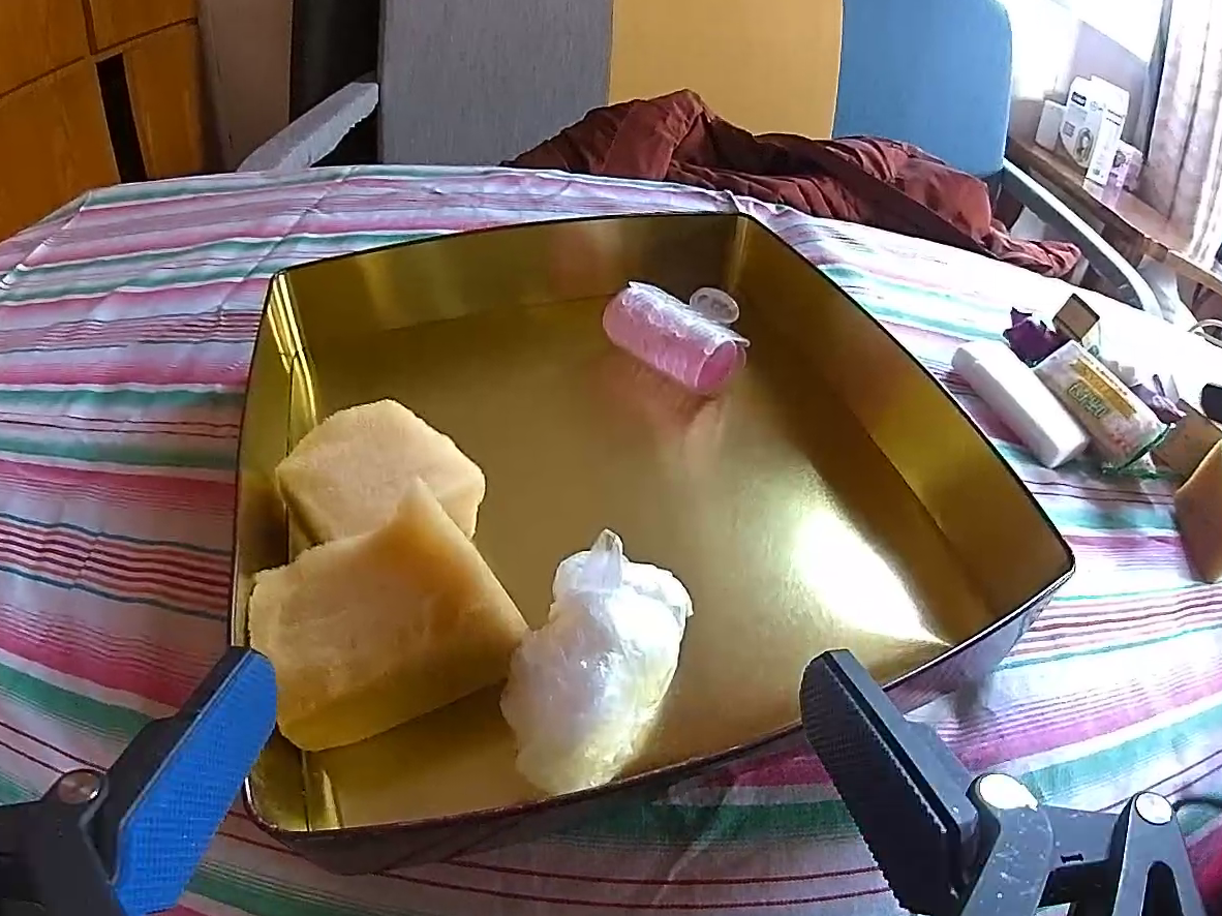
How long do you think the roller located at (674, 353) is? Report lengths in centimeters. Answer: It comes to about 7 centimeters.
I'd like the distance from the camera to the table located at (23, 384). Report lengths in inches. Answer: 13 inches, roughly.
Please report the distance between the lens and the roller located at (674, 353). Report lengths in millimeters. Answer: Somewhere near 289 millimeters.
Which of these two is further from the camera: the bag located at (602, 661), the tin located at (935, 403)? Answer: The tin is more distant.
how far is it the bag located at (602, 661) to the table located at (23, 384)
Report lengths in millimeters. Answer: 410 millimeters
